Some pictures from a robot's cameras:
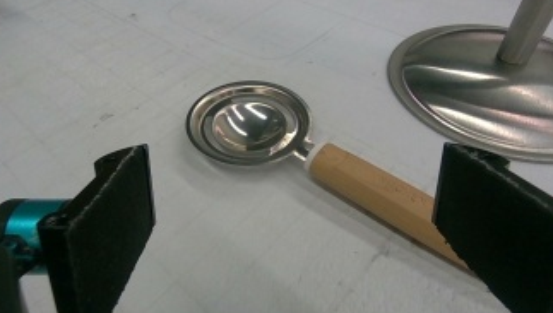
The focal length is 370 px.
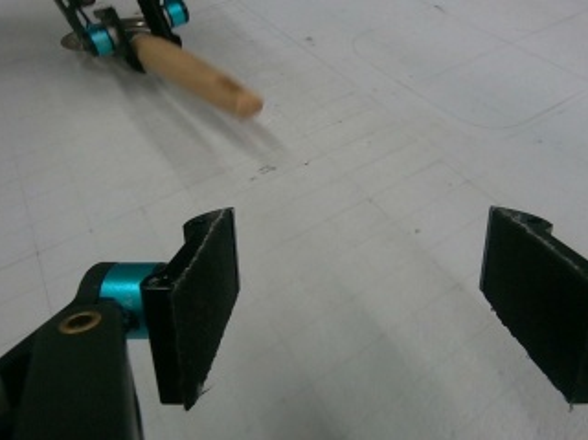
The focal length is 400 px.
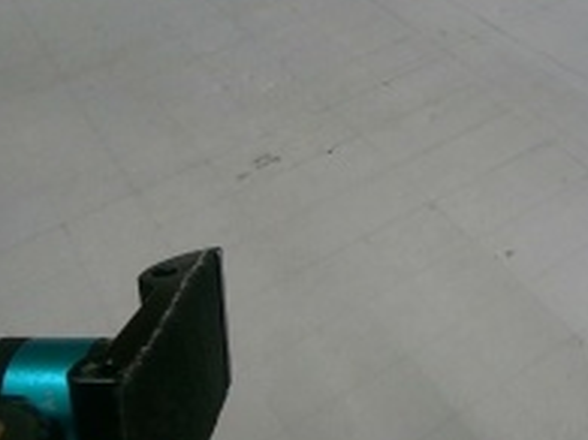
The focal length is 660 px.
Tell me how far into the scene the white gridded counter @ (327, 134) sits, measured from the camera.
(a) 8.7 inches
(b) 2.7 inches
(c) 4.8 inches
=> a
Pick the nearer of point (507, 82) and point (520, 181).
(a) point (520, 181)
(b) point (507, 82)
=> a
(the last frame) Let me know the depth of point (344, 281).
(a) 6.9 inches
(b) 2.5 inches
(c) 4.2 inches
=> a
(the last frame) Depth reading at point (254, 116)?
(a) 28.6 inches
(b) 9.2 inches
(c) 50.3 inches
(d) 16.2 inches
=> b
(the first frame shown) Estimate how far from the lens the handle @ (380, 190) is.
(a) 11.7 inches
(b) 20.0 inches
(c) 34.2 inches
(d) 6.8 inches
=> d
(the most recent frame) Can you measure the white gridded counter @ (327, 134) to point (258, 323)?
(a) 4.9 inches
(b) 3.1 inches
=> b
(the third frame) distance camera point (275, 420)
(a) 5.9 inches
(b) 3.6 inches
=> a
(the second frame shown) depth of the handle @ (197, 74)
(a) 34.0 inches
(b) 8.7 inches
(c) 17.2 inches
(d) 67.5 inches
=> b
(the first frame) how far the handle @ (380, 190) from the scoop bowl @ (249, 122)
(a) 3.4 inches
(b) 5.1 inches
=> a
